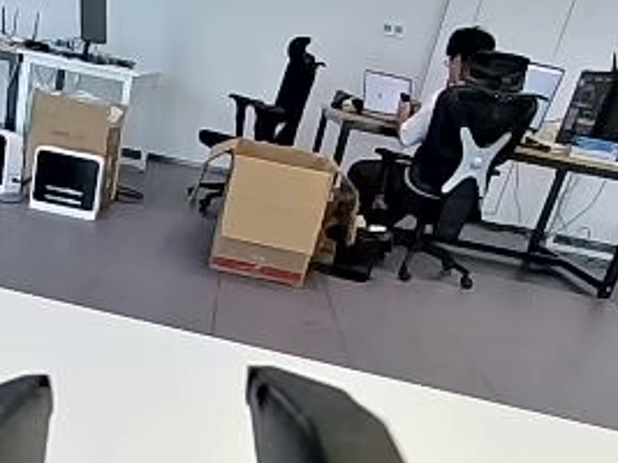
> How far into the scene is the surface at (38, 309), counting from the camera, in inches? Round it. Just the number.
17
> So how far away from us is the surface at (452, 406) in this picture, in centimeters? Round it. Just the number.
45
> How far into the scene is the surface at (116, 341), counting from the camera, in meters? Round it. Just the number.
0.42
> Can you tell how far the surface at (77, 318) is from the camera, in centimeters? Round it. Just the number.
43
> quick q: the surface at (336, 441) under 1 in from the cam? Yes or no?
No
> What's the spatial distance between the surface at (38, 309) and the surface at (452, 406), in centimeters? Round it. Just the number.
27
